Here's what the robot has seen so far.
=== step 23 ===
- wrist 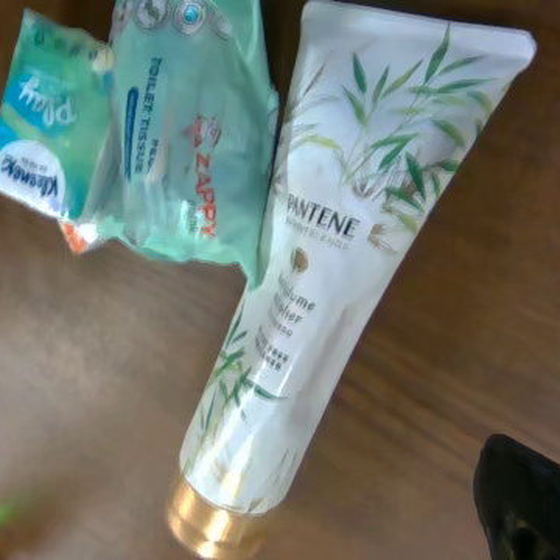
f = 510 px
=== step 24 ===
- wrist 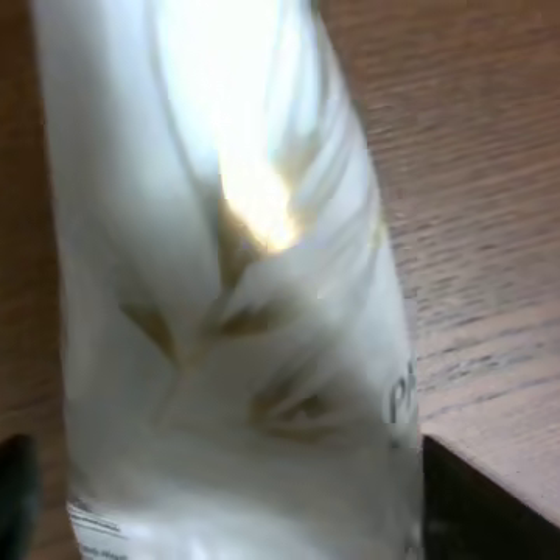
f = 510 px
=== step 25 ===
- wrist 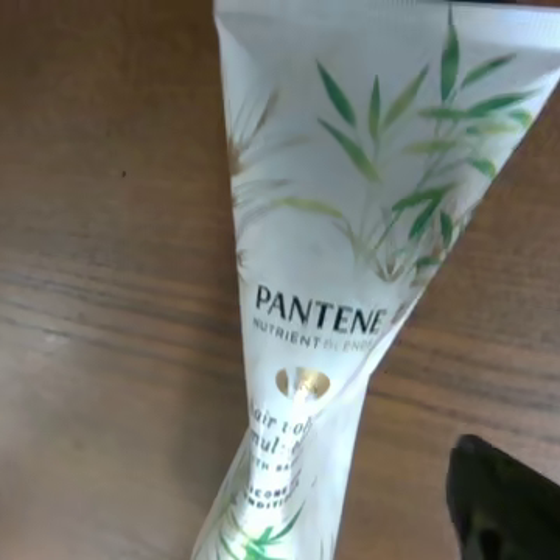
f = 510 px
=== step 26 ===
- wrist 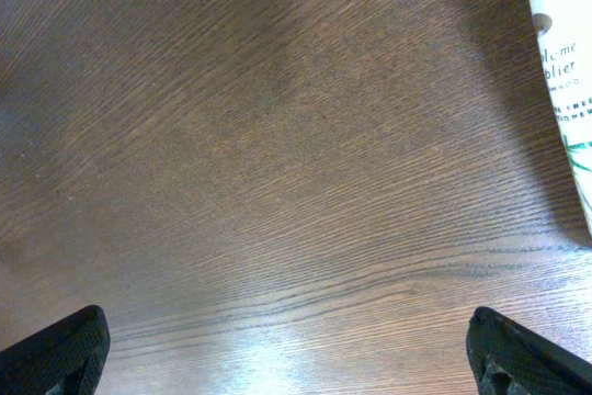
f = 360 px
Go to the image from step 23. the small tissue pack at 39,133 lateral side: left
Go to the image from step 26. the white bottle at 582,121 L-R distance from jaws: 110 mm right
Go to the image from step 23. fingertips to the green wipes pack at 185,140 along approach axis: 112 mm
